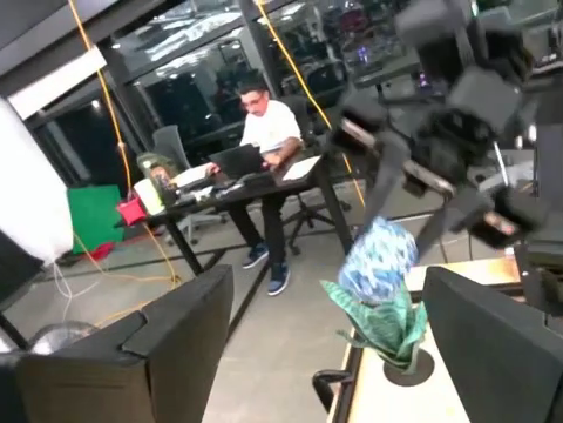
farther item, point column 540, row 361 vs point column 62, row 281 - Point column 62, row 281.
distance from point column 540, row 361 to point column 150, row 105 - 13.7 feet.
real distance point column 62, row 281 to point column 508, row 315 - 16.8 feet.
proximity winner point column 508, row 315 vs point column 150, row 105 - Point column 508, row 315.
camera-to-point column 377, row 56 distance - 11.3 feet.
camera depth of point column 249, row 328 - 7.9 feet.
3D distance between point column 249, row 328 and point column 377, row 56 - 8.6 feet.
